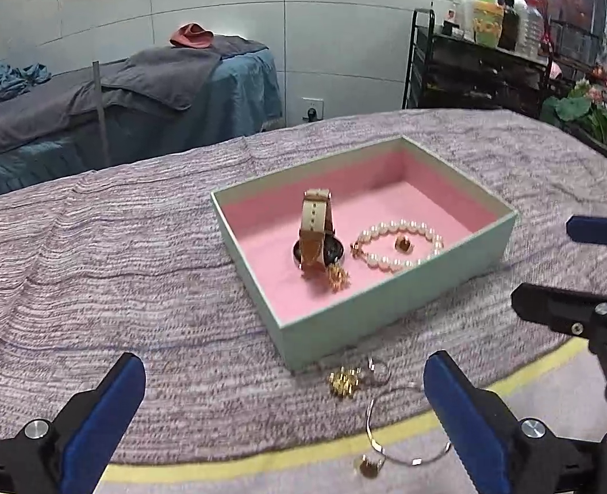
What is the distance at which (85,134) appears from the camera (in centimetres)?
78.1

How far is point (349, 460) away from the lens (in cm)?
16.2

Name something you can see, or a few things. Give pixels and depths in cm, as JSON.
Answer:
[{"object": "box", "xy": [312, 325], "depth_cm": 18.8}]

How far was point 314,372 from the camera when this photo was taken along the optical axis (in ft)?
0.684

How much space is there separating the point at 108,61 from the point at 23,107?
25.19 inches

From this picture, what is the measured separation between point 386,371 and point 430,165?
196 millimetres

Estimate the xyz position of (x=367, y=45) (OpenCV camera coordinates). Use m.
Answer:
(0.253, -0.771, 1.184)

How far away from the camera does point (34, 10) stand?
1145 millimetres

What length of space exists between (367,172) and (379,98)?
113.6 cm

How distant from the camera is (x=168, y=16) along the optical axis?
1196 mm

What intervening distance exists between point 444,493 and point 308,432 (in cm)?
8.4

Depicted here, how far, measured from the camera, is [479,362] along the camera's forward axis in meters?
0.199

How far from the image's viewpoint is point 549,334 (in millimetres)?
203

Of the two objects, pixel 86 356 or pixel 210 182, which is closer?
pixel 86 356

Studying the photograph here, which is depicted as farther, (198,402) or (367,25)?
(367,25)

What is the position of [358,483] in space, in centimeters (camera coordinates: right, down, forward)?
(3.0, 12.1, 15.1)

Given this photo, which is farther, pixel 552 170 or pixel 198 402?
pixel 552 170

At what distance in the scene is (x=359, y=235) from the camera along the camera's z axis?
292mm
